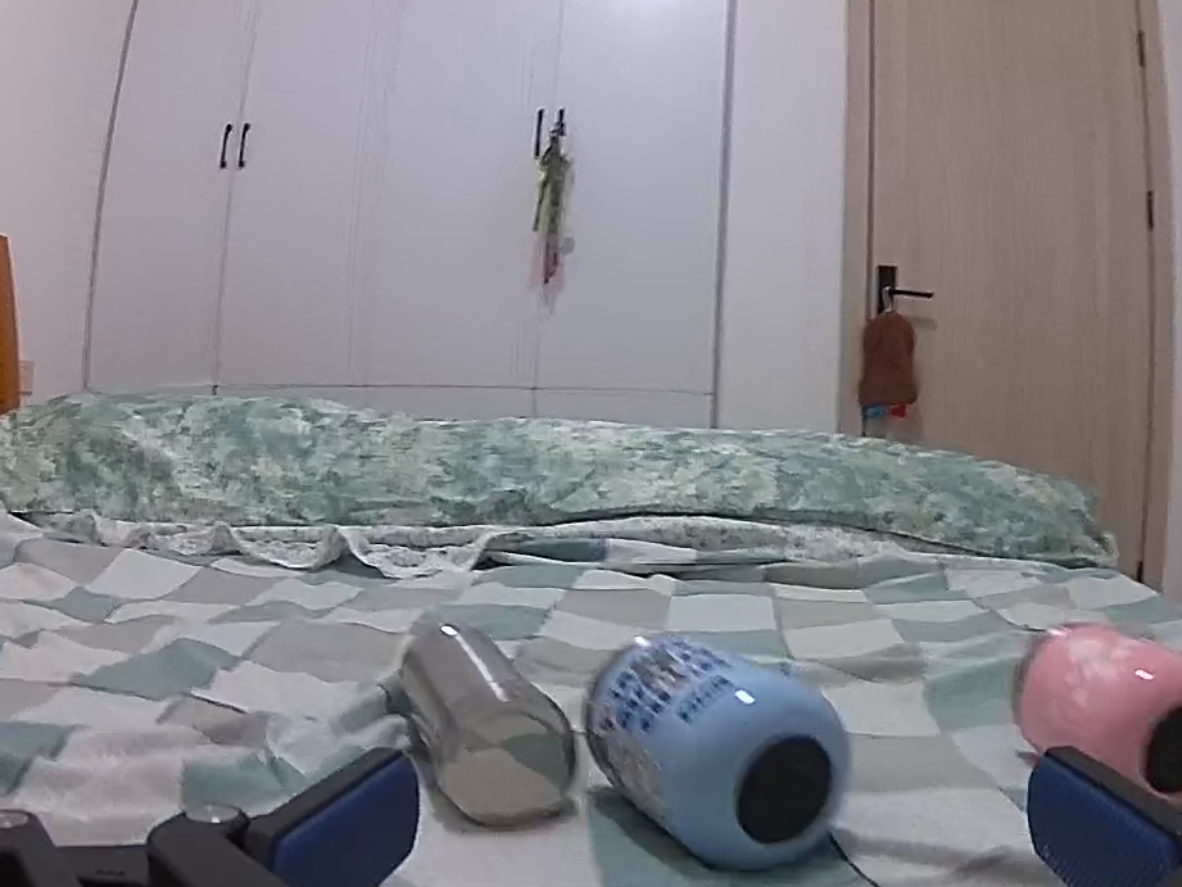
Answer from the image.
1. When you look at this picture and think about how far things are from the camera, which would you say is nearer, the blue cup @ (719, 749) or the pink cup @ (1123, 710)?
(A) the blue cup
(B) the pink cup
(A) the blue cup
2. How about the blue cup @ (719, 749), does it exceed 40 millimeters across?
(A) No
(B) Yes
(B) Yes
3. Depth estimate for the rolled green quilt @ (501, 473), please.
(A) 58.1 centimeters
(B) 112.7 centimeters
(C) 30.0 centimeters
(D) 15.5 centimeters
(B) 112.7 centimeters
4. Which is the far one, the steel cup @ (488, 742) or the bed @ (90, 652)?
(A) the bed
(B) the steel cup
(A) the bed
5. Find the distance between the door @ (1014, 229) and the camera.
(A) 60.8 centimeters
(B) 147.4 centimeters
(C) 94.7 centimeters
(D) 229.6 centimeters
(D) 229.6 centimeters
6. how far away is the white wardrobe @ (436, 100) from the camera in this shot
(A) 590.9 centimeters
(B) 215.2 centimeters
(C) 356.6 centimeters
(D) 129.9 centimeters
(B) 215.2 centimeters
